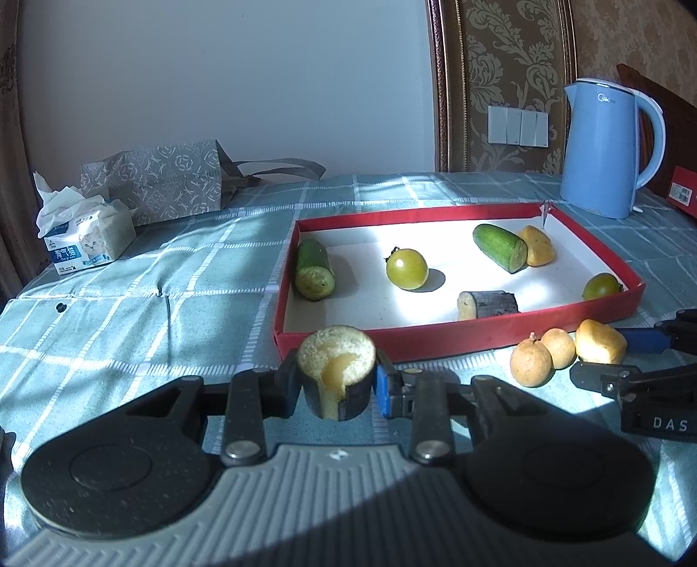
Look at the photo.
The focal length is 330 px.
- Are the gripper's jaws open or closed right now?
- Partly closed, gripping something
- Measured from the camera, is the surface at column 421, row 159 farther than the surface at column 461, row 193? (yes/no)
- yes
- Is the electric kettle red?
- No, the kettle is blue.
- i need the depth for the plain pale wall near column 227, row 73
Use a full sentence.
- The z-distance from the camera to the plain pale wall near column 227, row 73 is 628 millimeters.
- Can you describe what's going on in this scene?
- A black gripper holds a cut piece of something with a dark skin and pale flesh above a table covered with a blue-green checked cloth. Behind it is a shallow red-edged tray with green and yellowish produce, and a few more pieces lie on the cloth near another black gripper at the right. A tissue pack, a patterned bag and a blue kettle stand further back, near a pale wall and patterned panels.
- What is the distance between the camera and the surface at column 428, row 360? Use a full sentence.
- The picture puts the surface at column 428, row 360 at a depth of 207 millimeters.
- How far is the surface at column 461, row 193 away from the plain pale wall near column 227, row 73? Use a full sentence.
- The plain pale wall near column 227, row 73 lies at a distance from the surface at column 461, row 193 of about 594 millimeters.
